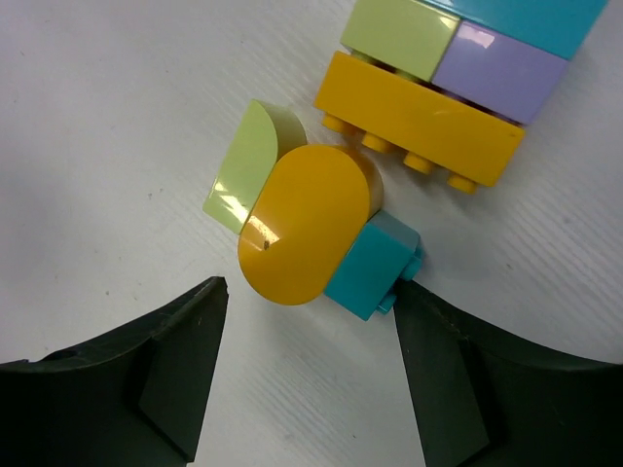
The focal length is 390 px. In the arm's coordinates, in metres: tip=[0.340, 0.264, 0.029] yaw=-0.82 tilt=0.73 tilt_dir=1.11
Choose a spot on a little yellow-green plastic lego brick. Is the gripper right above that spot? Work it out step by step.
Little yellow-green plastic lego brick: at (269, 131)
Where the gripper would land: (308, 285)
Offset right in the picture ≈ -0.011 m
Offset up in the picture ≈ 0.057 m
Picture right, in the arm's axes = (cos(yaw), sin(yaw)) = (cos(-0.82), sin(-0.82)) = (0.682, -0.731)
Picture up, in the arm's axes = (-sin(yaw), cos(yaw)) = (0.731, 0.682)
Move = offset right × picture right + offset up × picture up = -0.011 × (0.682, -0.731) + 0.057 × (0.731, 0.682) = (0.034, 0.047) m
New position = tip + move = (0.340, 0.264) + (0.034, 0.047) = (0.374, 0.311) m
Distance to move = √(0.034² + 0.047²) = 0.058 m
Lined up (within 0.02 m)? 0.058 ≥ 0.02, so no
